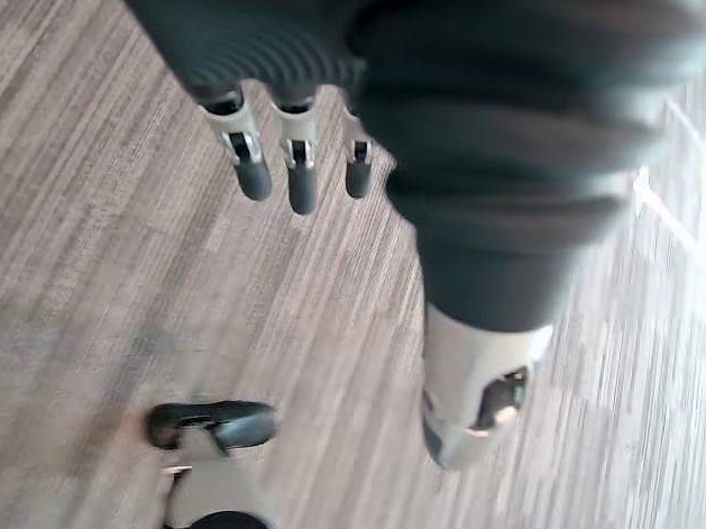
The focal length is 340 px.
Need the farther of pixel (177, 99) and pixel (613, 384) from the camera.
As for pixel (177, 99) and pixel (613, 384), the farther away is pixel (613, 384).
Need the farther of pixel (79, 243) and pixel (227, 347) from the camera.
As for pixel (79, 243) and pixel (227, 347), the farther away is pixel (227, 347).
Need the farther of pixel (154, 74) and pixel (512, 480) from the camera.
As for pixel (154, 74) and pixel (512, 480), the farther away is pixel (512, 480).
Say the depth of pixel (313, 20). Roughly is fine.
The distance from the camera to pixel (313, 20) comes out to 6 centimeters.
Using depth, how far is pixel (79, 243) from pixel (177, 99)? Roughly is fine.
Pixel (79, 243) and pixel (177, 99) sit about 26 centimeters from each other.
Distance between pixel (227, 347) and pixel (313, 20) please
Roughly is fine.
A string stretched from pixel (227, 347) to pixel (313, 20) would measure 58 centimeters.
